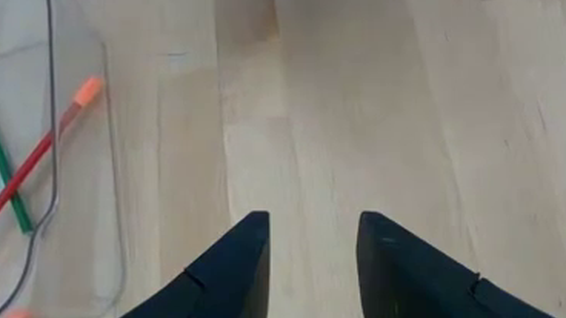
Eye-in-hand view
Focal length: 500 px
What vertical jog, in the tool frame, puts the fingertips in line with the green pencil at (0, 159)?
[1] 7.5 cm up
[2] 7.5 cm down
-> 2
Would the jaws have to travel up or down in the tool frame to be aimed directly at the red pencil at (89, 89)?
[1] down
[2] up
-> 1
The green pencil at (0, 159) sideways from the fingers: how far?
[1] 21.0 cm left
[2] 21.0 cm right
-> 1
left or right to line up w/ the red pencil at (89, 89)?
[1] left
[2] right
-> 1
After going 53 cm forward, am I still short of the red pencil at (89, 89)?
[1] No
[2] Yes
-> 1
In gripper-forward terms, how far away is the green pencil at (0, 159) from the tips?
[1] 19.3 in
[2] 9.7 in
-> 2
